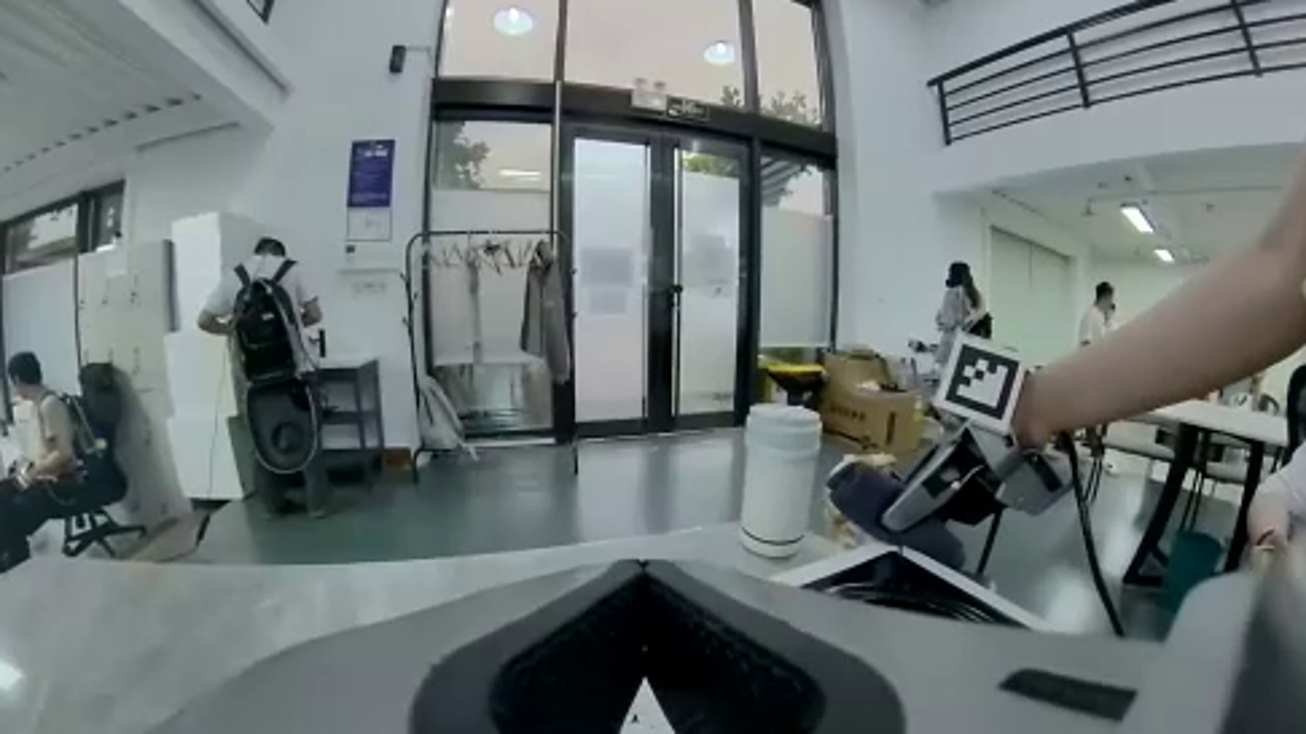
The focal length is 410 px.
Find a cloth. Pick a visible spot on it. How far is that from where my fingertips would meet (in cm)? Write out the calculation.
Where the fingertips would meet: pixel (666, 552), depth ~ 11.0 cm
Cloth: pixel (546, 342), depth ~ 234.3 cm
Forward = object depth - fingertip depth = 234.3 - 11.0 = 223.3 cm
Right of the fingertips ~ -54.1 cm
Down from the fingertips ~ -18.6 cm
Total distance = sqrt(forward**2 + right**2 + down**2) = sqrt(223.3**2 + (-54.1)**2 + (-18.6)**2) = 230.5 cm
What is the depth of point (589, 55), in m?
2.654
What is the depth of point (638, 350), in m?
3.110
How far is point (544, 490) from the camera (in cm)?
223.5
